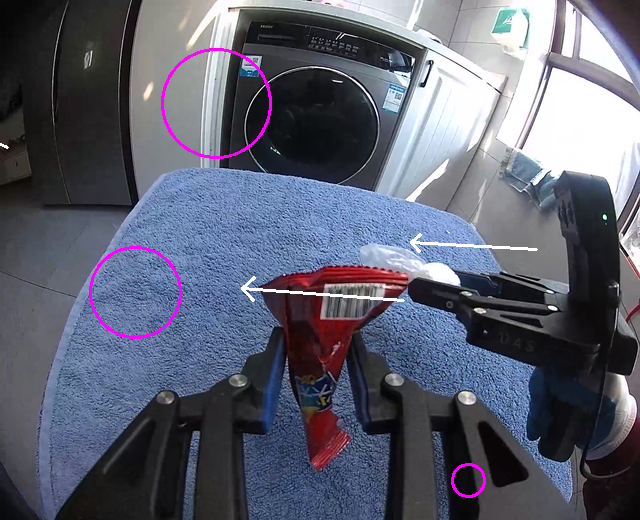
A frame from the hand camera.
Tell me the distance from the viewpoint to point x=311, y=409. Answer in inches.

~4.0 inches

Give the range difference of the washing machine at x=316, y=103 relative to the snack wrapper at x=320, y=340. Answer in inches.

~23.7 inches

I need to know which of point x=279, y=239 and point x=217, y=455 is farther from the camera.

point x=279, y=239

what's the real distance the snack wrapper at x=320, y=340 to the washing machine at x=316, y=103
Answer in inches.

~33.1 inches

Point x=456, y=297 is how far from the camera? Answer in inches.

~5.5 inches

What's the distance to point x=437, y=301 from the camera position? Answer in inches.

~6.0 inches

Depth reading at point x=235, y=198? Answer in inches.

~12.2 inches

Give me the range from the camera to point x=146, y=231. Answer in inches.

~9.3 inches

